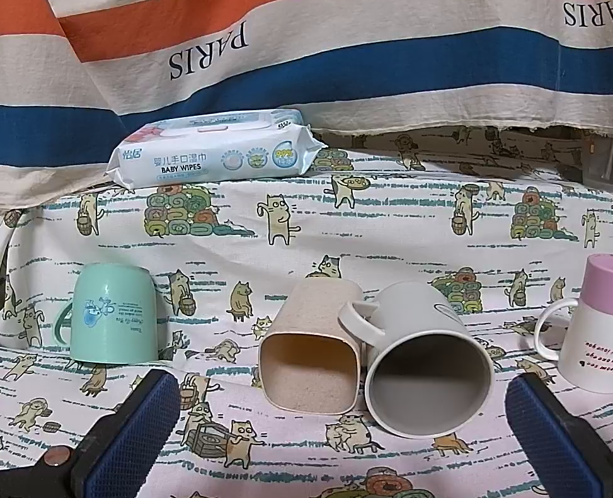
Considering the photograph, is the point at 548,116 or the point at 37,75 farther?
the point at 548,116

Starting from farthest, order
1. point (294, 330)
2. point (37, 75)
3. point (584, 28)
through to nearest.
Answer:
point (584, 28) → point (37, 75) → point (294, 330)

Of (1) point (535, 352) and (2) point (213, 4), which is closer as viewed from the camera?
(1) point (535, 352)

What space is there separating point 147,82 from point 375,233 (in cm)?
32.2

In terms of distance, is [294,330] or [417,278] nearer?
[294,330]

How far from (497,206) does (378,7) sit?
259mm

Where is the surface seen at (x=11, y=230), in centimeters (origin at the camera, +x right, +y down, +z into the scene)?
(-31.8, -2.3, 32.7)

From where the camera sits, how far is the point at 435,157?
0.490 meters

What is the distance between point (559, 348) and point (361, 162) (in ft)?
1.027

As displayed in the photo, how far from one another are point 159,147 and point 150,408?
309 mm

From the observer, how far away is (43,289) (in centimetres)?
36.9

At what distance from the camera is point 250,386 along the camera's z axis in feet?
0.924

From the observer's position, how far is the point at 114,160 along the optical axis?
35.2 centimetres

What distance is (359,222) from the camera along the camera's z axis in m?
0.381

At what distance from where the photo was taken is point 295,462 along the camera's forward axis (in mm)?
213

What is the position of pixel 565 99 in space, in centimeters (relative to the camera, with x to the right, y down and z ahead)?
(33.0, -19.9, 39.3)

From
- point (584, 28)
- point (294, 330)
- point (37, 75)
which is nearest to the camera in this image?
point (294, 330)

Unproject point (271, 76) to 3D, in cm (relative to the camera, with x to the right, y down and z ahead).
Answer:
(-4.3, -20.1, 41.9)

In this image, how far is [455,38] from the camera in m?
0.361

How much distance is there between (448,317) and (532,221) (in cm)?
24.9

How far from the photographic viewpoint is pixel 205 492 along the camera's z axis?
188 millimetres

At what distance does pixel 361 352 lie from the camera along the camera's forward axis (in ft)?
0.799

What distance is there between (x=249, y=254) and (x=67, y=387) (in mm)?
222
